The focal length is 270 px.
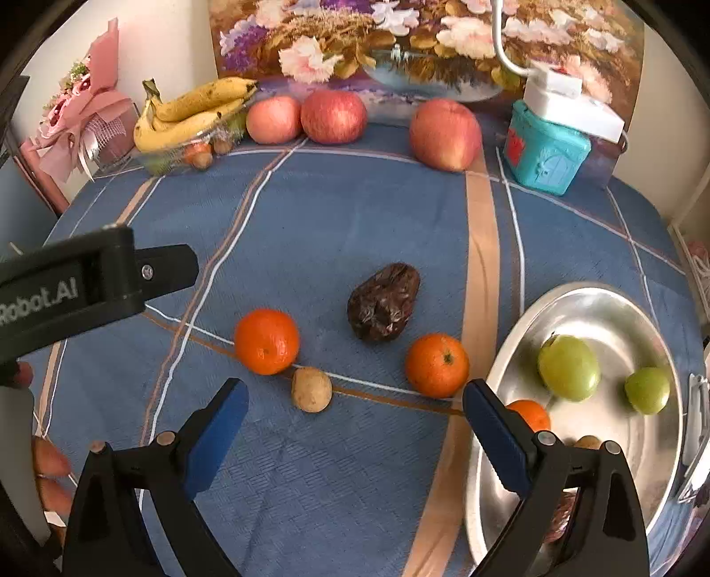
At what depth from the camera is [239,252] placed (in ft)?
0.678

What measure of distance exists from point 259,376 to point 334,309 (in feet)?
0.217

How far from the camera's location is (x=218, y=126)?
0.242m

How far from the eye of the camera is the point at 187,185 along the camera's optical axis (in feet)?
0.867

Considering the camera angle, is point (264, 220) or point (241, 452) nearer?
point (241, 452)

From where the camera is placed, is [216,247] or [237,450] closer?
[237,450]

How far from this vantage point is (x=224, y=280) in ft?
0.644

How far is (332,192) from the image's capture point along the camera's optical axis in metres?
0.227

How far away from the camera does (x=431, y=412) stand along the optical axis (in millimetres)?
145

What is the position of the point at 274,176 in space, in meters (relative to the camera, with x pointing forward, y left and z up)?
(0.246, 0.081, 0.131)

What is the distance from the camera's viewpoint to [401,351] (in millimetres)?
163

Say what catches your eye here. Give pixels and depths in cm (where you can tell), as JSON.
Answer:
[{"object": "dark wrinkled fruit", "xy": [383, 301], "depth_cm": 14.9}, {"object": "teal toy box", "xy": [548, 153], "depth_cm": 18.4}, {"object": "steel bowl", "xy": [612, 306]}, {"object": "floral painting", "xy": [399, 40]}, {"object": "pink bouquet", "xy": [84, 116]}, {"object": "small brown fruit", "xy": [311, 389], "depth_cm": 13.8}]

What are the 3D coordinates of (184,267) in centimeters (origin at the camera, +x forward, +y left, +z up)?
(9.1, 6.6, 1.5)

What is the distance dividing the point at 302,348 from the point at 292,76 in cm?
34.2

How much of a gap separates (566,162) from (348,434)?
0.314m

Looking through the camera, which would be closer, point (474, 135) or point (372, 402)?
point (372, 402)

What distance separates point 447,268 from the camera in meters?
0.183

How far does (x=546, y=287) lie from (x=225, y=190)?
312 millimetres
